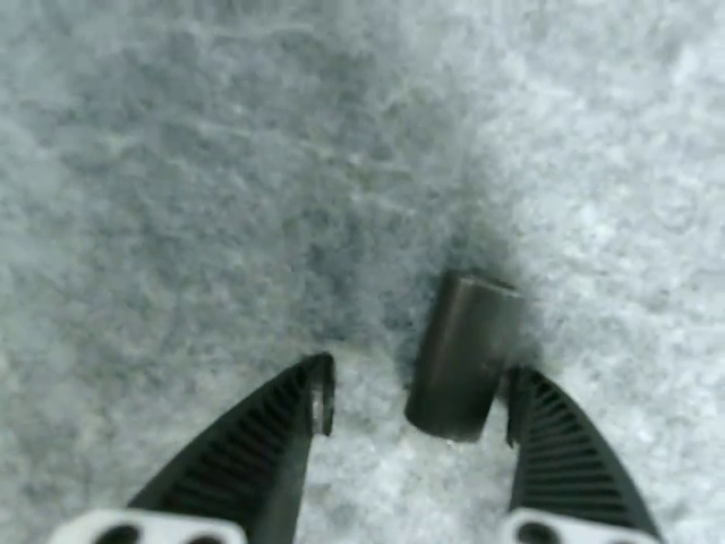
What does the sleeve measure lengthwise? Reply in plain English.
From one end to the other, the sleeve is roughly 34 mm.
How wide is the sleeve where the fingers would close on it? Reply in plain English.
The sleeve is roughly 17 mm across.
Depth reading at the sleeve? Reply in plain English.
The picture puts the sleeve at a depth of 101 mm.
